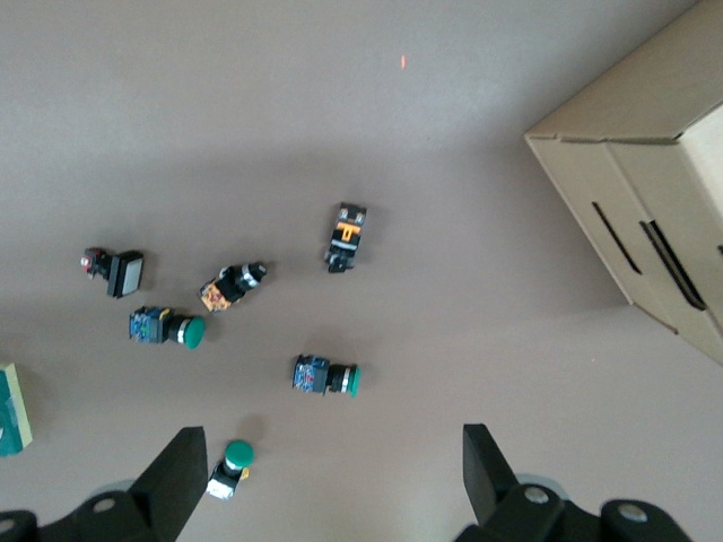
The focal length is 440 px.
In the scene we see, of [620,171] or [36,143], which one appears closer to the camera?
[620,171]

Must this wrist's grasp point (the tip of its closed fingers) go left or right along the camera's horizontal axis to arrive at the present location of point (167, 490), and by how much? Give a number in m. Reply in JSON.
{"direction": "left", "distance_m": 0.043}

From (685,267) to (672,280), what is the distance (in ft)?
0.144

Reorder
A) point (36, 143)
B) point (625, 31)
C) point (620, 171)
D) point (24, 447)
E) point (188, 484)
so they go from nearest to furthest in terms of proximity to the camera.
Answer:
1. point (188, 484)
2. point (620, 171)
3. point (625, 31)
4. point (36, 143)
5. point (24, 447)

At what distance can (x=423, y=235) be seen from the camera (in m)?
0.495

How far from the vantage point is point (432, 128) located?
0.459 m

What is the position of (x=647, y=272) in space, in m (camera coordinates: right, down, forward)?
(0.255, 0.000, 0.390)

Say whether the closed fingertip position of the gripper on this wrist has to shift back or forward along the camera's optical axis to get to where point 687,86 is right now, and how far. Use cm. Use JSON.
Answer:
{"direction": "forward", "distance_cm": 10.1}

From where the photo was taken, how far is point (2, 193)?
0.492 meters

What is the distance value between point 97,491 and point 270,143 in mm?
554

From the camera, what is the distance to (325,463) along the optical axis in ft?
1.954

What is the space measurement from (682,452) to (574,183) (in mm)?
427

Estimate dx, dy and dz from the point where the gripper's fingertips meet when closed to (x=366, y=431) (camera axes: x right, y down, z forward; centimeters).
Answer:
(1.4, 15.1, 41.4)

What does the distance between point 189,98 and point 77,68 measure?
0.118 m

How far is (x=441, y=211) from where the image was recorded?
1.595ft

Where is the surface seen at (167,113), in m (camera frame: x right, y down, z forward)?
(-0.209, -0.169, 0.461)

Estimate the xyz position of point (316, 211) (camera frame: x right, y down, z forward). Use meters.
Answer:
(-0.053, -0.068, 0.489)

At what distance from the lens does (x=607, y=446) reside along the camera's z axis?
57.6cm

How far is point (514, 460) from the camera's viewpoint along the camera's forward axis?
0.586 metres

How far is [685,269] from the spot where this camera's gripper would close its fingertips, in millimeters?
296

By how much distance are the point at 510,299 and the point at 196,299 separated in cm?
37.5

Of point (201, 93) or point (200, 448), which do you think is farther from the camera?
point (201, 93)

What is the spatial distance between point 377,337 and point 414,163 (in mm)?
210

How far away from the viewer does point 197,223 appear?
0.497 metres

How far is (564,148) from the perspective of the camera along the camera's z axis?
0.374 metres

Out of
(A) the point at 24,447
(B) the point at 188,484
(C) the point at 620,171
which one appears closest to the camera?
(B) the point at 188,484

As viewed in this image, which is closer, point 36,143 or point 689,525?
point 36,143
